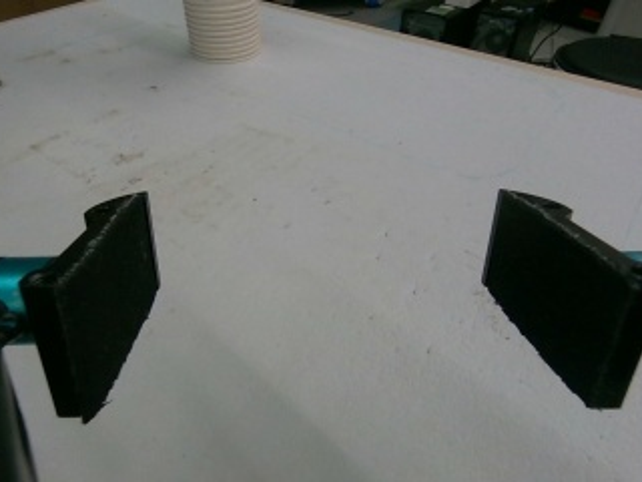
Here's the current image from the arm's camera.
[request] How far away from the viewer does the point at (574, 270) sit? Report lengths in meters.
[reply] I'd estimate 0.083 meters.
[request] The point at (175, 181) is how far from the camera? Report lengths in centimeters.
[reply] About 27.8 centimeters from the camera.
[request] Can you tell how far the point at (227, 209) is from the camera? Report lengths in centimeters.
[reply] 25.8 centimeters.
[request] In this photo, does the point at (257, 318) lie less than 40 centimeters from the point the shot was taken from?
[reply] Yes.
